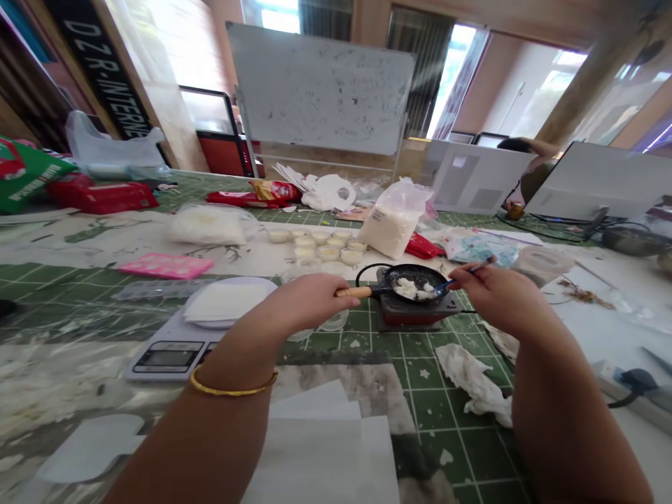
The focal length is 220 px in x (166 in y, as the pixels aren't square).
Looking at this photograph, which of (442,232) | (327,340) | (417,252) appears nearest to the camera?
(327,340)

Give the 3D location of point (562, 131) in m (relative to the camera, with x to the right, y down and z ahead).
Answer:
(1.961, -1.409, 1.584)

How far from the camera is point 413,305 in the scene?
0.306 m

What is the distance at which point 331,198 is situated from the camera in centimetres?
86.3

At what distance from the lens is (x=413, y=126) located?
214.6 cm

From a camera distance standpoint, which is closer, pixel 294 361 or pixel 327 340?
pixel 294 361

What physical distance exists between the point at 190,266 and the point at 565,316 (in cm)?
77.3

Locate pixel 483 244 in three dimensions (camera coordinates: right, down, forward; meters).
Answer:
(0.371, -0.025, 0.497)

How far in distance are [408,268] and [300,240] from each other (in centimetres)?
29.9

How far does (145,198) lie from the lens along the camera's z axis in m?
0.767

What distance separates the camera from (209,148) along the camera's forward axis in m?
2.865

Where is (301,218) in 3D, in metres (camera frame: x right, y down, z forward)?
(-0.107, -0.147, 0.765)

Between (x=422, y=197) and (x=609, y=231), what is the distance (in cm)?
91.0

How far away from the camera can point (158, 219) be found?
70.4 centimetres

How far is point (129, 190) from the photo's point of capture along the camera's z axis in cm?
74.4

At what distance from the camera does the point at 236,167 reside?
2.856m

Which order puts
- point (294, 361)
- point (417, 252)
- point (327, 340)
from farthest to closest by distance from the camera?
point (417, 252) > point (327, 340) > point (294, 361)

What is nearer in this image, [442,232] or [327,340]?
[327,340]

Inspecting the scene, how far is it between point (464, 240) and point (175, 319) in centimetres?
61.4

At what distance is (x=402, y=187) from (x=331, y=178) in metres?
0.572

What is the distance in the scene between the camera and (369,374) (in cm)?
29.2

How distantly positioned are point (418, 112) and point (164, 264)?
8.415 ft
